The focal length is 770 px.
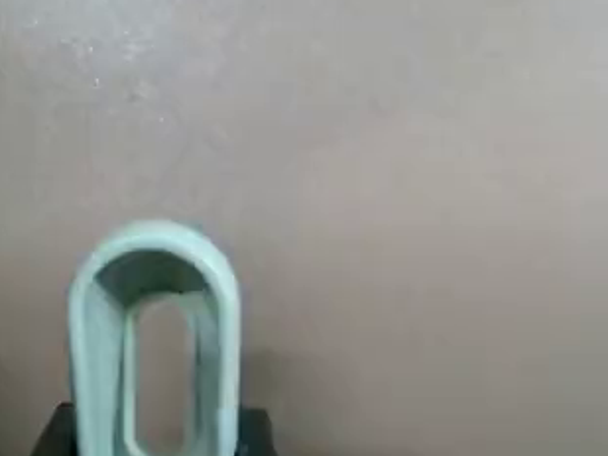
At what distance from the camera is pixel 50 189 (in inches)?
8.77

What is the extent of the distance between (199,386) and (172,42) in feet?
0.407

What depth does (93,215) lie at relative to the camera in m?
0.224

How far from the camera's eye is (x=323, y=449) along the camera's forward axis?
0.228 m

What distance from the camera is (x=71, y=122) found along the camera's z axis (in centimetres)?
22.4

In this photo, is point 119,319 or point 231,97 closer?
point 119,319

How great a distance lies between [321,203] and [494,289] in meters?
0.057

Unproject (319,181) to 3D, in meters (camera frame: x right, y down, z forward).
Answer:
(0.004, -0.014, 0.230)

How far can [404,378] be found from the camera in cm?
23.1

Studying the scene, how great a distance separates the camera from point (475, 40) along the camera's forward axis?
23.6cm

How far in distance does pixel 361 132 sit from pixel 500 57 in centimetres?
4.8

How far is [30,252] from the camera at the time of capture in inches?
8.72

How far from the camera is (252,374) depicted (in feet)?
0.744

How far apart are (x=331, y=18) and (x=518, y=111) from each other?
0.205 ft

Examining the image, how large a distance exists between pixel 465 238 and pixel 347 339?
4.6cm

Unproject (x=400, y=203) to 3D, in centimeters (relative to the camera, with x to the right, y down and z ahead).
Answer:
(2.8, -0.7, 23.2)

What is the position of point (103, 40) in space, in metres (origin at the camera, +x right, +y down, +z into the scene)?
(-0.061, -0.057, 0.226)

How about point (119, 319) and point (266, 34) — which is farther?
point (266, 34)

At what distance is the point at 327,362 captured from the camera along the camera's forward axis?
0.229 meters

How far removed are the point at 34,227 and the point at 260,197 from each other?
0.225ft
